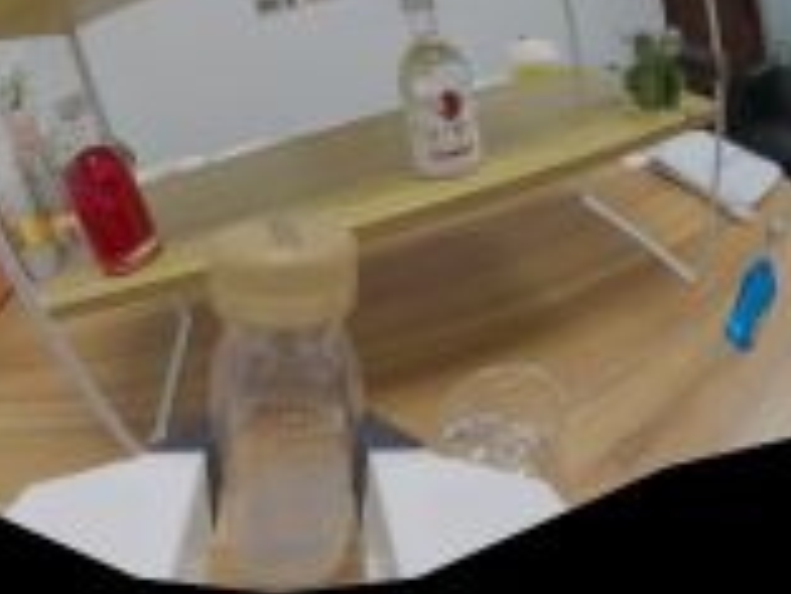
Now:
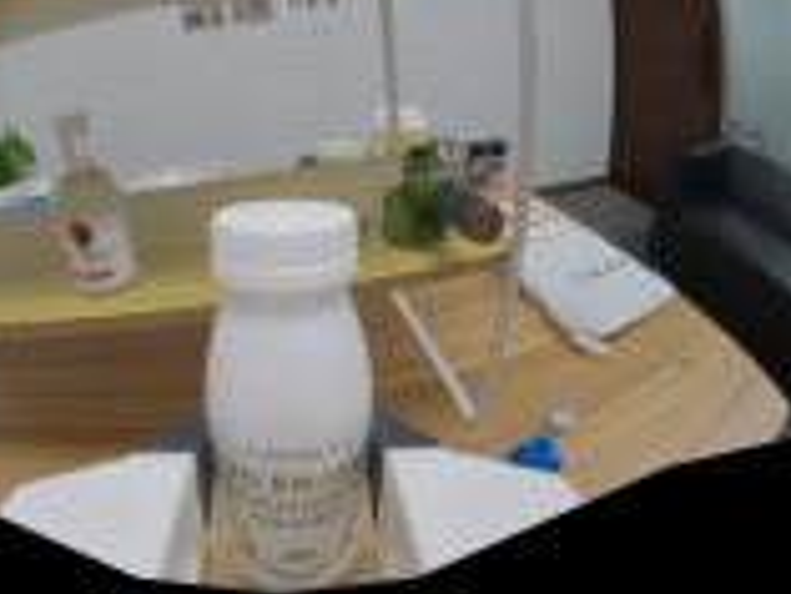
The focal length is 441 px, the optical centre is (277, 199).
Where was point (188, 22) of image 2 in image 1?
[262, 6]
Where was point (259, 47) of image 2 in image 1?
[336, 22]
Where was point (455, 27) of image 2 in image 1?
out of view
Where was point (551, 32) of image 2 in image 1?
out of view
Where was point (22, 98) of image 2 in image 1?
[102, 105]
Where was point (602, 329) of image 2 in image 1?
[747, 202]
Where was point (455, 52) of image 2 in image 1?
[521, 3]
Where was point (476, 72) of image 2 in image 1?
[543, 21]
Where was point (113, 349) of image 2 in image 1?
hidden
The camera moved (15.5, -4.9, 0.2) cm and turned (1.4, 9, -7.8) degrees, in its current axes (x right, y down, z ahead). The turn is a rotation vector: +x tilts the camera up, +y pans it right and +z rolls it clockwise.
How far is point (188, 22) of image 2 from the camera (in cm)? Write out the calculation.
Match in image 1: (262, 6)
Lens distortion: too large to triangulate
Estimated depth ≈ 184.6 cm
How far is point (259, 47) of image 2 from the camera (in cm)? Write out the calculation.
Match in image 1: (336, 22)
Lens distortion: too large to triangulate
Estimated depth ≈ 192.9 cm
